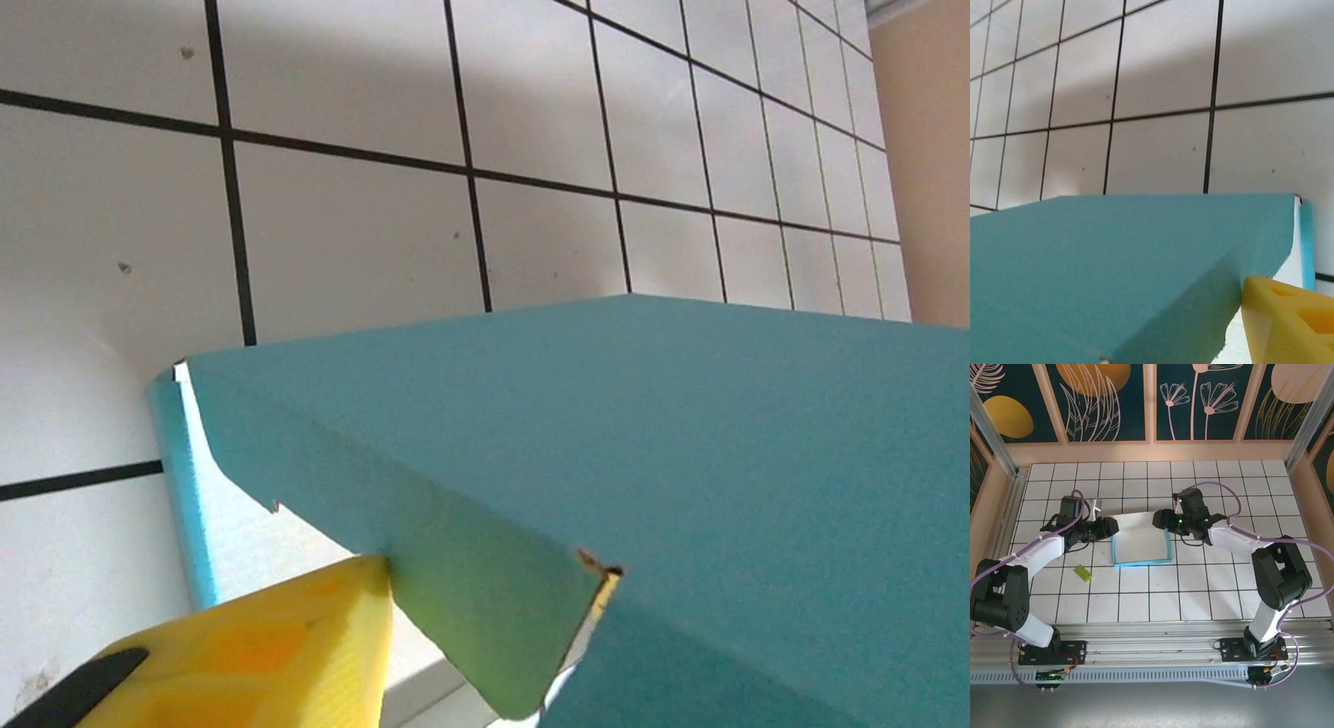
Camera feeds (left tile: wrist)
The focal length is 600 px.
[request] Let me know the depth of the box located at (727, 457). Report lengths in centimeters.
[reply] Roughly 8.4cm.
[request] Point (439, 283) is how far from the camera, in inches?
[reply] Roughly 9.3in.
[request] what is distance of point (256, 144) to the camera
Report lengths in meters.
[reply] Roughly 0.194m.
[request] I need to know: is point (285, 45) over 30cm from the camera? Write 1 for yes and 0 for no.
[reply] 0
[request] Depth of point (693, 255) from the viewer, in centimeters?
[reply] Roughly 36.0cm.
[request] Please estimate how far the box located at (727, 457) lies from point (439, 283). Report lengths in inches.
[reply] Roughly 6.6in.
